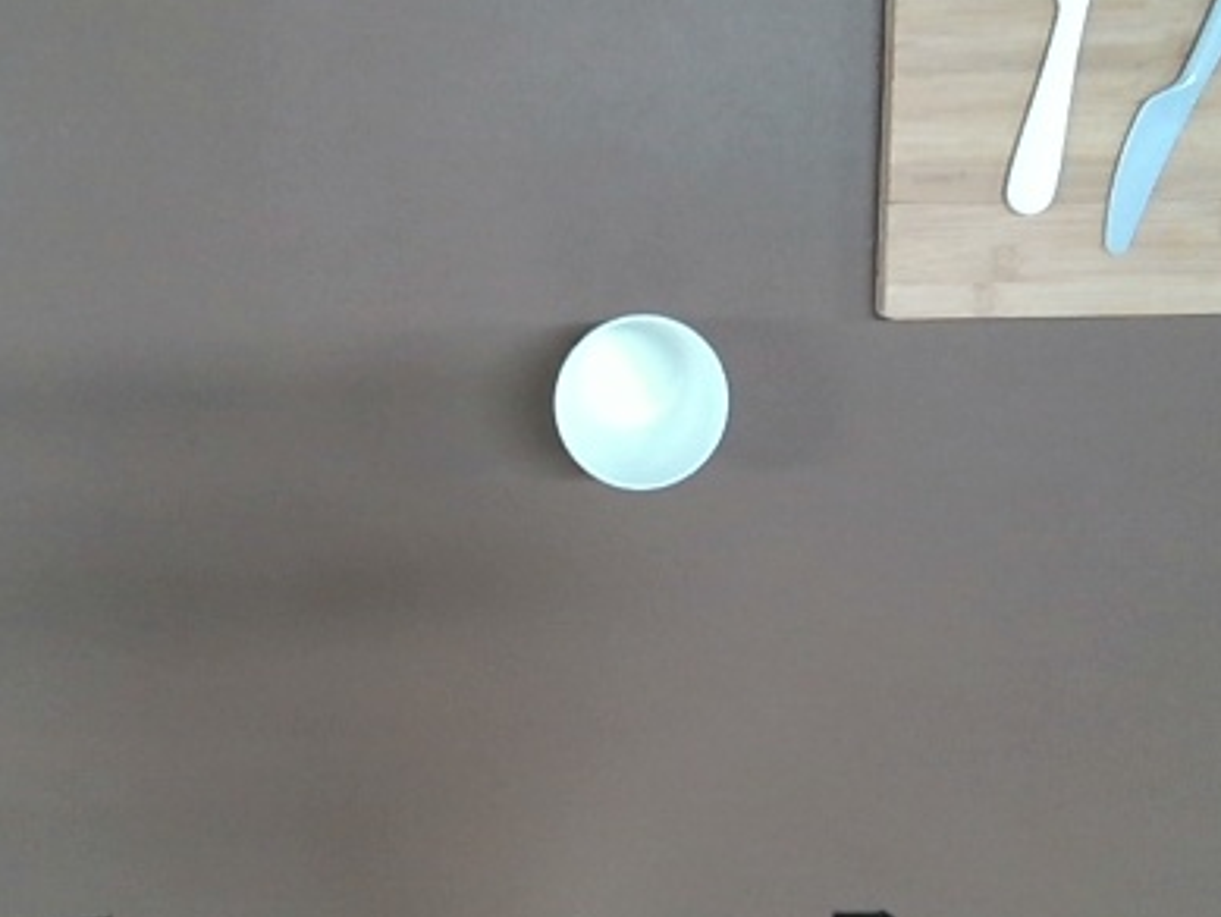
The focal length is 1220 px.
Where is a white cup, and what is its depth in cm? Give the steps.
Pixel: (641, 394)
Edges: (641, 315), (641, 488)
Size in pixels = 488 - 315 = 173 px
Real size ~ 8.0 cm
Distance from the camera = focal length * real size / size in pixels = 1220 * 8.0 / 173 = 56.4 cm
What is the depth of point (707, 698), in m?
0.65
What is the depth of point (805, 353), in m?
0.61
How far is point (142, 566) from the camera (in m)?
0.64
